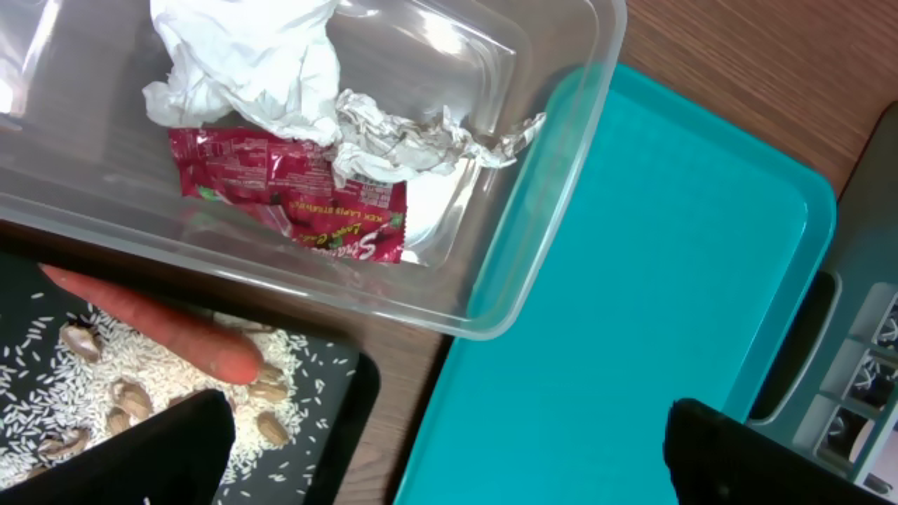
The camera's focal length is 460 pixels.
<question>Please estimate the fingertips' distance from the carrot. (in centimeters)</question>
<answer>22.1 centimetres</answer>
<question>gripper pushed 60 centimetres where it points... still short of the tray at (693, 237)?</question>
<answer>No</answer>
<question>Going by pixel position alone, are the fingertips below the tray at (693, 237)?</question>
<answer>Yes</answer>
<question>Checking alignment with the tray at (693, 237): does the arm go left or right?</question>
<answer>Right</answer>
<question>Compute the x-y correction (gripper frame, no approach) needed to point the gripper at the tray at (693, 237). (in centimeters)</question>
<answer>Right: 20.4 centimetres and down: 8.3 centimetres</answer>
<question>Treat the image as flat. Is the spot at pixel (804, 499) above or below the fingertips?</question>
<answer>Below</answer>
